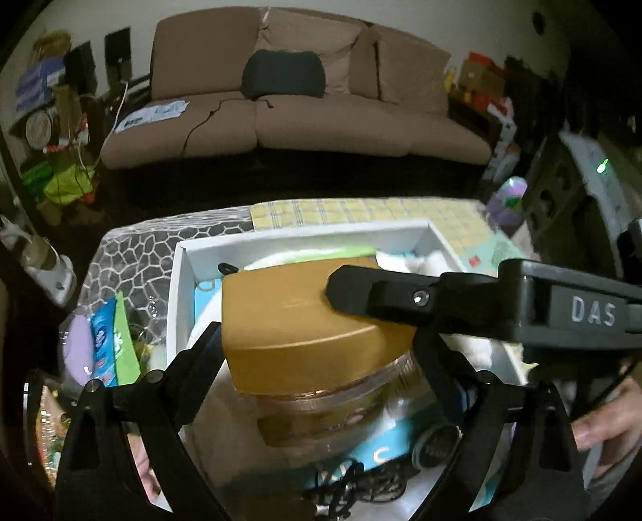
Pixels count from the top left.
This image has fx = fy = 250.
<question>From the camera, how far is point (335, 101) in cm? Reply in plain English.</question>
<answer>The z-distance from the camera to point (335, 101) is 94.4 centimetres.</answer>
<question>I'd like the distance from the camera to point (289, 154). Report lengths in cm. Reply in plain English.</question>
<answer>Seen from the camera, point (289, 154) lies at a depth of 81.2 centimetres.</answer>
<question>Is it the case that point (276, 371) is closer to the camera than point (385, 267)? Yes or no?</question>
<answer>Yes</answer>
